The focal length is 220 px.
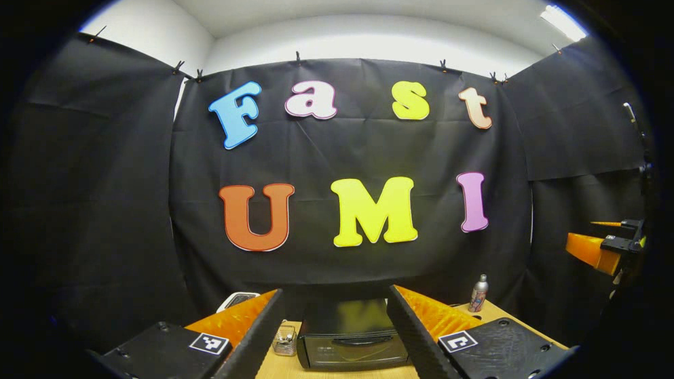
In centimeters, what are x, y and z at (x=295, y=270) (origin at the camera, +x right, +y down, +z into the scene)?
(-15.4, 34.1, 74.2)

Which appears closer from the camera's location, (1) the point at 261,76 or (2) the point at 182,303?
(2) the point at 182,303

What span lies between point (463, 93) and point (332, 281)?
4.013ft

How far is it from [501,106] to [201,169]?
157.4 centimetres

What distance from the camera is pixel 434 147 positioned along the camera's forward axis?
88.6cm

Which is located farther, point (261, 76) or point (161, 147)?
point (261, 76)

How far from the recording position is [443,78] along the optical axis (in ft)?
3.16

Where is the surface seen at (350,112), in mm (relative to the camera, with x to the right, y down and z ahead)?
(58, -373, 876)

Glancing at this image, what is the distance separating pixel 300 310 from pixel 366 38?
1588mm

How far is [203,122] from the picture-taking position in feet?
2.65

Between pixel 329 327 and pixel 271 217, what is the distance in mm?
500

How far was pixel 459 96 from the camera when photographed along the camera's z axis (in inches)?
36.40

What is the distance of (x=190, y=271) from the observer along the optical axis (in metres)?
0.70

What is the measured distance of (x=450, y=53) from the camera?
1.01 metres

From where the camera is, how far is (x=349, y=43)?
94.9 centimetres

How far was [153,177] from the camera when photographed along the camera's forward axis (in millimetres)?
605
